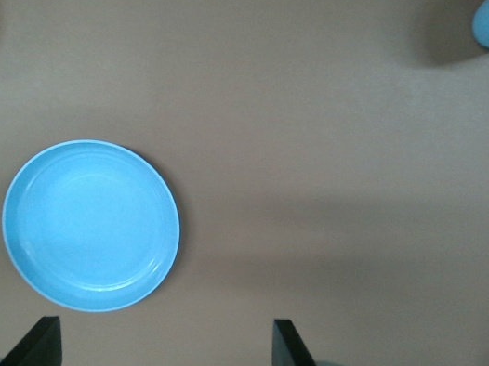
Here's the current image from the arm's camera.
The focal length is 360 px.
Input: Would a gripper entering from the right border of the photo reach the blue plate located at (91, 220) sooner than one entering from the left border?
Output: no
Input: Is the blue plate located at (91, 220) less or more of a hazard to an arm working on the left side of the view than to one on the right?
Output: more
